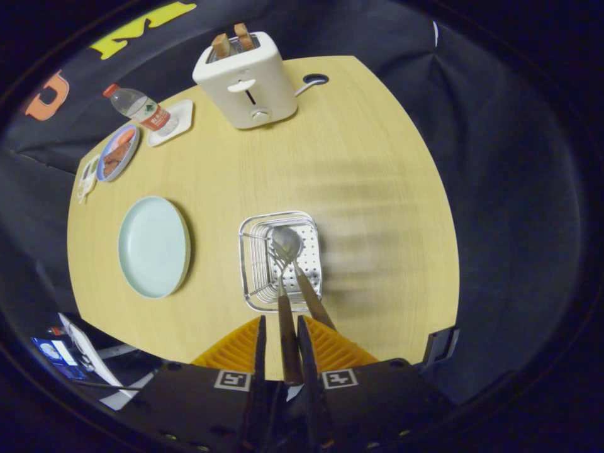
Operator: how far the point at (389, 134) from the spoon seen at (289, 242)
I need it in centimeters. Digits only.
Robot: 26.8
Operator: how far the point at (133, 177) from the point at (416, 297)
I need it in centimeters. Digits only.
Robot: 63.6
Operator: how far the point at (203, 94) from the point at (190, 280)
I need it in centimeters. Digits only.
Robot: 50.5
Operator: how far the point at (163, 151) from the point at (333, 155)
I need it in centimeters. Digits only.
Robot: 36.5
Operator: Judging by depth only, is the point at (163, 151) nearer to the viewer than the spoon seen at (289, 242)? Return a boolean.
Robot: false
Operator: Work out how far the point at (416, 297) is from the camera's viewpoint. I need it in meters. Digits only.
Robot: 0.253
